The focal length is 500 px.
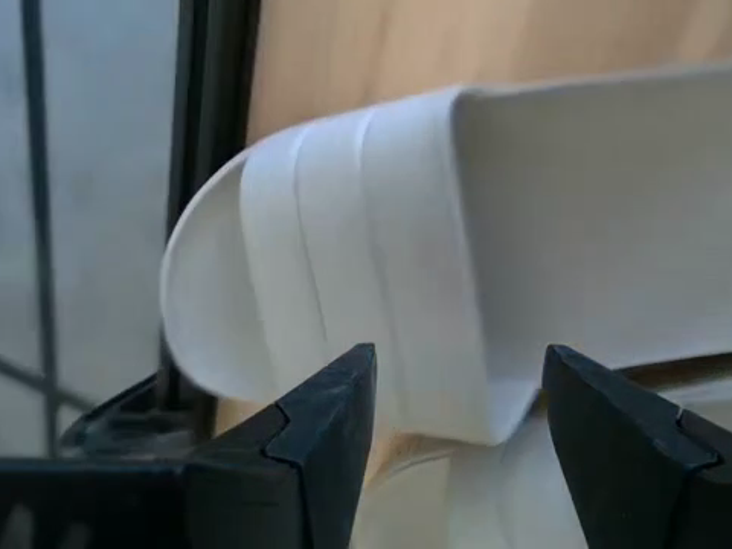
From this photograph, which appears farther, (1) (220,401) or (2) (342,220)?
(1) (220,401)

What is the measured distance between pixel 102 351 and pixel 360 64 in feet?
5.528

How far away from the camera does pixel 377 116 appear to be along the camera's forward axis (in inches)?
5.35

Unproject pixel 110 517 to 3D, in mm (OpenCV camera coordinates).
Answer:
(-18, 17, 37)

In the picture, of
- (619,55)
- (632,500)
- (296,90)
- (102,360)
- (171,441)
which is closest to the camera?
(632,500)

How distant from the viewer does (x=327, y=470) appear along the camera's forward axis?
0.067 meters

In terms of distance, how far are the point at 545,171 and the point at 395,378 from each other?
7.6 centimetres

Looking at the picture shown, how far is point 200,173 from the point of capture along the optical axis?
21.4cm

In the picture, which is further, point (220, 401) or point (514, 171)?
point (220, 401)

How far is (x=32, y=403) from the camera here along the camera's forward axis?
6.086 feet

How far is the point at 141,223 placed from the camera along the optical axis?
4.656ft

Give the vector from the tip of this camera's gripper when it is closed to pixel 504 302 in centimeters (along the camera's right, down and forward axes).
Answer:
(2.2, -1.1, 4.5)

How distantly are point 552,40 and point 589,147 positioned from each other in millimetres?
44

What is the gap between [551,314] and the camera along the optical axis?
0.502 ft

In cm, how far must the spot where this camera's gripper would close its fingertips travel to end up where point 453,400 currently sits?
3.0

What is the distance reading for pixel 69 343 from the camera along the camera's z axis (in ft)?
5.504

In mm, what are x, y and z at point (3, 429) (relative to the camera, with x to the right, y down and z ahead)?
(-1342, 579, 1972)

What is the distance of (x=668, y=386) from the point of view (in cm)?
14.6

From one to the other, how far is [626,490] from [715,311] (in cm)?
9.7

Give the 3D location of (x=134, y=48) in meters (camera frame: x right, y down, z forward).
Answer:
(-0.563, -0.558, 1.277)

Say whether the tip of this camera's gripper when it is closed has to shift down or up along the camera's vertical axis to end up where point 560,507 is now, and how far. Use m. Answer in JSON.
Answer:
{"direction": "down", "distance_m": 0.048}

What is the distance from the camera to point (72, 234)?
5.046 feet

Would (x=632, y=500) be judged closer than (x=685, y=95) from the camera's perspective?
Yes

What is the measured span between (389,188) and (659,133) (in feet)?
0.262

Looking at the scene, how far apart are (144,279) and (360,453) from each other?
59.86 inches

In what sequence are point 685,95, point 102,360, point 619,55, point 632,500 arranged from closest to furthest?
point 632,500
point 685,95
point 619,55
point 102,360

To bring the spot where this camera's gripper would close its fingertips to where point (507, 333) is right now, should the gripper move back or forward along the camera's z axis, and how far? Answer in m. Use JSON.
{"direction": "forward", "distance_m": 0.047}
